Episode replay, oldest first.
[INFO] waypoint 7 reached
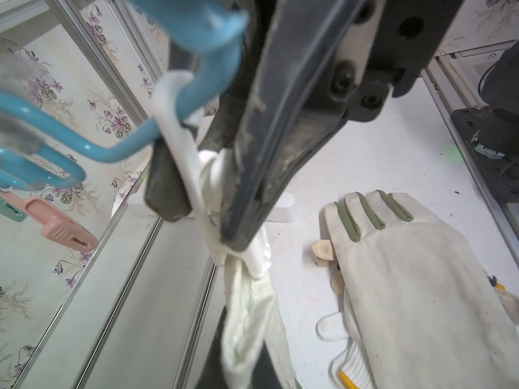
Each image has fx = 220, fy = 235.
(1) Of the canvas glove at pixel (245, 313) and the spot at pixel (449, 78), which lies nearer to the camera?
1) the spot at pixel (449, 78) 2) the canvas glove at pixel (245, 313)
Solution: 2)
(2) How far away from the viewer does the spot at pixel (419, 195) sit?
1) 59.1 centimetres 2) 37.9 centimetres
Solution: 2)
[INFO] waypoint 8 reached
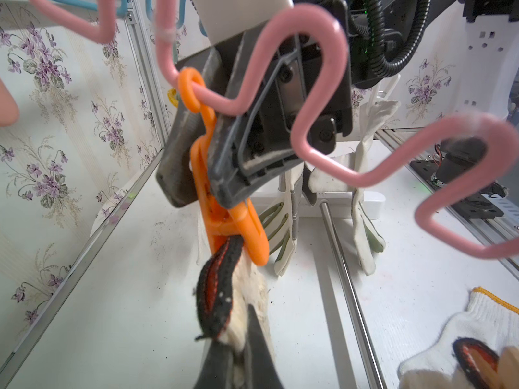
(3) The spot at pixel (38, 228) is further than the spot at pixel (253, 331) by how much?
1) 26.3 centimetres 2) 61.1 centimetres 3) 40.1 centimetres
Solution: 1)
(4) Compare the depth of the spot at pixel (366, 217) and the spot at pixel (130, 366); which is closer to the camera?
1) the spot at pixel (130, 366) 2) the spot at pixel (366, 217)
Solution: 1)
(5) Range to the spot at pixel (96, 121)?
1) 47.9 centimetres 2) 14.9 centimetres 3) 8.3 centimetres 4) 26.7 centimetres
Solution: 1)
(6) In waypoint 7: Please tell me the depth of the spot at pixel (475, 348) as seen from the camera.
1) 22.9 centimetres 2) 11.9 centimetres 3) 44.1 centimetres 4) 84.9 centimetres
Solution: 1)
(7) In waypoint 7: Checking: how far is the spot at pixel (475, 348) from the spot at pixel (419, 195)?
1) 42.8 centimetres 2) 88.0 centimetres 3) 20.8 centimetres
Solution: 3)
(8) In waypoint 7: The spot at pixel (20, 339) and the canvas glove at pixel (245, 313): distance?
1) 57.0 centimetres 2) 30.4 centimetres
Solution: 1)
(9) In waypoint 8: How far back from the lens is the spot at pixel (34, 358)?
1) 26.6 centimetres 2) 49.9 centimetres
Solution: 1)
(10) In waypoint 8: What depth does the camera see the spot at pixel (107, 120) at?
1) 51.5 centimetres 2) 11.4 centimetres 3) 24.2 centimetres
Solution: 1)
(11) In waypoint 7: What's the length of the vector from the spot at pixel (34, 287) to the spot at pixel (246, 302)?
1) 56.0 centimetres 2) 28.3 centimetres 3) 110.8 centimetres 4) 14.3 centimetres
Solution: 1)
